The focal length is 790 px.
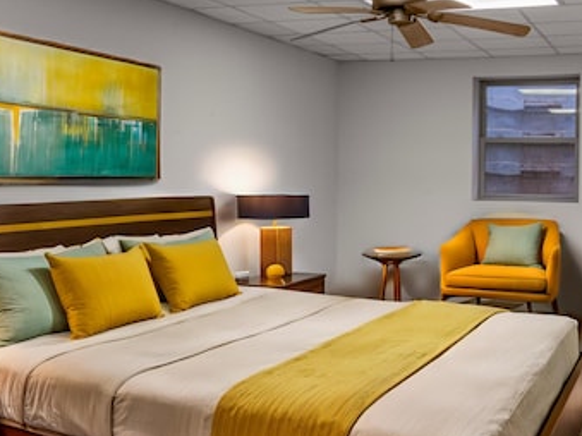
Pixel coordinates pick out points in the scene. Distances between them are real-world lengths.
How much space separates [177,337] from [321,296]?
1430 mm

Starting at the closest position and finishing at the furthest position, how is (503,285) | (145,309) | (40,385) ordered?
(40,385)
(145,309)
(503,285)

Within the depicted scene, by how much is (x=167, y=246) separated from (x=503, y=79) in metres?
4.20

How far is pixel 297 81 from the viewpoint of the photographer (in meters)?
7.20

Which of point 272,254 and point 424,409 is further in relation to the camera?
point 272,254

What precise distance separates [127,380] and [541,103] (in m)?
5.53

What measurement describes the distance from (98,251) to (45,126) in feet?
2.47

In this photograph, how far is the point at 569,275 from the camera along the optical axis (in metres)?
7.21

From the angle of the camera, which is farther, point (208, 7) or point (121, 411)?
point (208, 7)

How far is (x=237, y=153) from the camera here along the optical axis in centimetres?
625

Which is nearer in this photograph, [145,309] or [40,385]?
[40,385]

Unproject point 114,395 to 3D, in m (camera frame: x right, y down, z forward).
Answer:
(-0.67, 0.68, 3.12)

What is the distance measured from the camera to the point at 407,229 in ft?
25.8

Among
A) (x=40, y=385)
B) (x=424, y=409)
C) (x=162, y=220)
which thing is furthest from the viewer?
(x=162, y=220)

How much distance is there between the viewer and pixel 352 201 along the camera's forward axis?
8.10m

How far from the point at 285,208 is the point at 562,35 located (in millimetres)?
2583

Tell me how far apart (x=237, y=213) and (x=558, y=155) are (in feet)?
10.6

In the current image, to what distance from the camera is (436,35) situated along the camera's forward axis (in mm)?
6273

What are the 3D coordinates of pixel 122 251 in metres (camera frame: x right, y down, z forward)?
(-0.97, 0.19, 4.65)

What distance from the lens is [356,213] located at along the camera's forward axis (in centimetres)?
810

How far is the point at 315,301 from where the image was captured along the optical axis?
191 inches

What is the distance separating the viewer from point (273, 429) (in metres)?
2.70

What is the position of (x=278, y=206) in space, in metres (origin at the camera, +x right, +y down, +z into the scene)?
(-0.09, -0.09, 6.03)
